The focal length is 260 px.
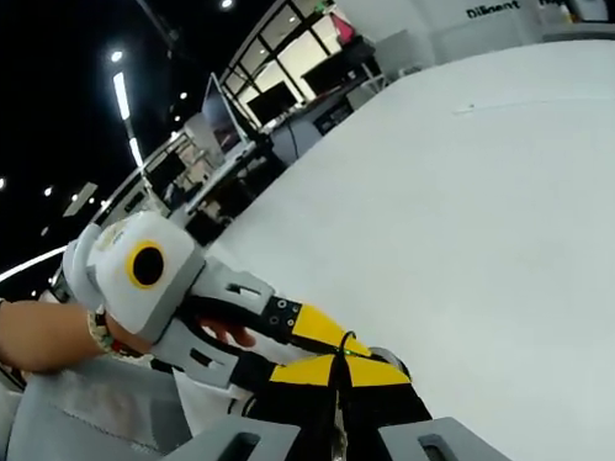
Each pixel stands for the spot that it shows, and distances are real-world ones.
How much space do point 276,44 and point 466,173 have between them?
14.091ft

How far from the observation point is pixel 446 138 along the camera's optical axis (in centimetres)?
32.0

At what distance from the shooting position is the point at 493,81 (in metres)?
0.395

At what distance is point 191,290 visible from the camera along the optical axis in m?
0.160

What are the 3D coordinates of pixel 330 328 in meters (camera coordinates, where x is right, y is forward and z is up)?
(0.012, 0.141, -0.056)

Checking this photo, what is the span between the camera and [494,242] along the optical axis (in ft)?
0.517

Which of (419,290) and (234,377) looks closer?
(234,377)

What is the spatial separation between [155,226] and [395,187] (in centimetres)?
26.3

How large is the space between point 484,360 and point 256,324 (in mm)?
139

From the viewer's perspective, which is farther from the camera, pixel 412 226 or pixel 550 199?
pixel 412 226

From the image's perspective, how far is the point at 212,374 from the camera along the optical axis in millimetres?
126

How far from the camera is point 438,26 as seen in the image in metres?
1.416

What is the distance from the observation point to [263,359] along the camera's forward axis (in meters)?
0.131

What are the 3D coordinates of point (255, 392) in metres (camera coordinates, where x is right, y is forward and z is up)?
(-0.031, 0.121, -0.088)

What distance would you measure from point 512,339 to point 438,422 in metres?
0.096

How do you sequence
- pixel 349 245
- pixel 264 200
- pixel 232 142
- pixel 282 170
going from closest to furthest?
pixel 349 245 → pixel 264 200 → pixel 232 142 → pixel 282 170

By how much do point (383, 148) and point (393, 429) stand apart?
0.433 m

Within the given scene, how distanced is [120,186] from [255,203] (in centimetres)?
554.8

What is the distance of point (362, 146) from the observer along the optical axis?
0.496 meters

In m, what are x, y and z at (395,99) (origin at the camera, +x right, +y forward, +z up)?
(0.261, 0.699, 0.409)

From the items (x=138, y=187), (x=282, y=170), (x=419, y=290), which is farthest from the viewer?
(x=138, y=187)

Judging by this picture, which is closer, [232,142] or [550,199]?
[550,199]

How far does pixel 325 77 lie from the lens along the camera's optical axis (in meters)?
2.954
